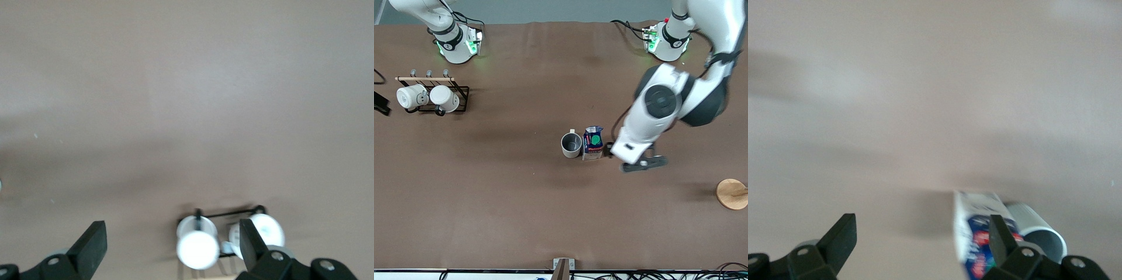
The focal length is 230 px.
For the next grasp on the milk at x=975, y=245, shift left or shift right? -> Right.
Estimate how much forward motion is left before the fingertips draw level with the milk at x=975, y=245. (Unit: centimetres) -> About 10.7 cm.
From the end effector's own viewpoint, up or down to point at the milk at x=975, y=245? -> Down.
